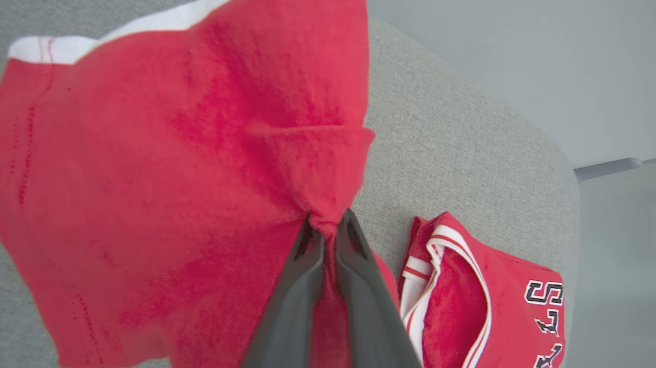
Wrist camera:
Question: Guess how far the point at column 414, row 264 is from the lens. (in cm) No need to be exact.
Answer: Around 21 cm.

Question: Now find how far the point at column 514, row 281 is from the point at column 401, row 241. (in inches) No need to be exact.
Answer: Around 4 in.

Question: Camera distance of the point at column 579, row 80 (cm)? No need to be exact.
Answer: Around 57 cm.

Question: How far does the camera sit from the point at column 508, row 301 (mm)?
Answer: Around 229 mm.

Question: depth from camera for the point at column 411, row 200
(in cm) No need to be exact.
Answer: Around 25 cm.

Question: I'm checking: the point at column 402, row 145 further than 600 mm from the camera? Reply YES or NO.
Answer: NO.

